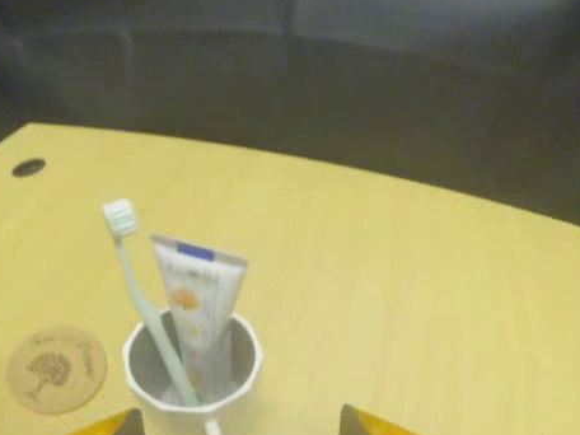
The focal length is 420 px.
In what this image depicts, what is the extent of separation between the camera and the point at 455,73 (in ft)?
1.720

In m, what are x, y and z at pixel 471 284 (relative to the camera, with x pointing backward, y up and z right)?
(-0.395, -0.075, 0.193)

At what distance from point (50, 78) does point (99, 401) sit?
0.756 metres

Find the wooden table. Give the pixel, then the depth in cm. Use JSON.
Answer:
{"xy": [450, 300], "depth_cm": 37.1}

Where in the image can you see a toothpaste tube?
[200, 299]

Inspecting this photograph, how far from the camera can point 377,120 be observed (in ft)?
1.994

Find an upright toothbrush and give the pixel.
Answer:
(159, 330)

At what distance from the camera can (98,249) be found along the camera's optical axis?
0.385 m

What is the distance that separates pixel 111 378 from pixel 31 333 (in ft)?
0.305

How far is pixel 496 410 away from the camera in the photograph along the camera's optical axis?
0.870 feet

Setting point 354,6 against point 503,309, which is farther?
point 354,6

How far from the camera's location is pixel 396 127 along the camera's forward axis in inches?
23.87

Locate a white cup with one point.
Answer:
[192, 387]

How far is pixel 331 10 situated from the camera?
526mm

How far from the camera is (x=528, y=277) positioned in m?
0.413

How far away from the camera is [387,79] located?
565 mm

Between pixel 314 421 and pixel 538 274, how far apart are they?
0.337m

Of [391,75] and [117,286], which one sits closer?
[117,286]

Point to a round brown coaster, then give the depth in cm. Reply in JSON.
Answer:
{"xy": [56, 370], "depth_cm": 26.1}

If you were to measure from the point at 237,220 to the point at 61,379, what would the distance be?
0.263 meters

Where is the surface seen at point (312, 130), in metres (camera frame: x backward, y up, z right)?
(-0.651, 0.162, 0.038)

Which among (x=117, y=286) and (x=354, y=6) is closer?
(x=117, y=286)
